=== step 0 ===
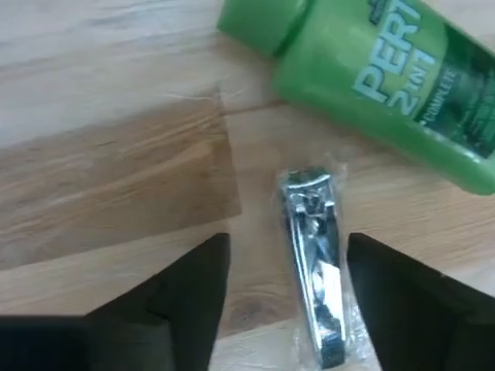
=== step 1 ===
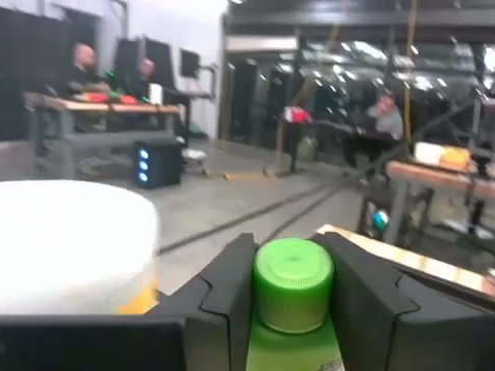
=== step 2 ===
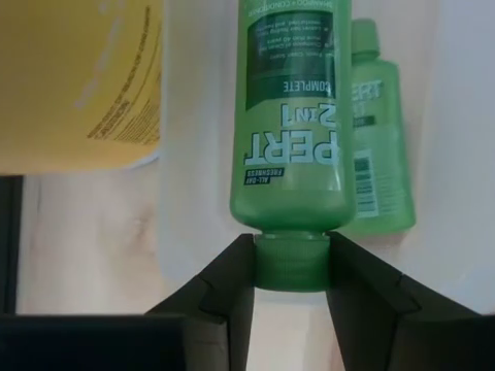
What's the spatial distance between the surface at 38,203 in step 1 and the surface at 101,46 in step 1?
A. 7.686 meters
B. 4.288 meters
B
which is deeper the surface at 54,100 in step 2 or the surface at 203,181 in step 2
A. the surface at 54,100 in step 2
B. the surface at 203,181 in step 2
B
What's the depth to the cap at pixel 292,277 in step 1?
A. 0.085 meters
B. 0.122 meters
A
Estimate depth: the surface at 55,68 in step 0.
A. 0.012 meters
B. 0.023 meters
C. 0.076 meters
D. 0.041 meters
C
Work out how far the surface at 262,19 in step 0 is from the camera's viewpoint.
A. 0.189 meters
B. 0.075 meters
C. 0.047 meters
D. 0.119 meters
B
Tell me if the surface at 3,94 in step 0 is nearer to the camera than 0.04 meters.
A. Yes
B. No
B
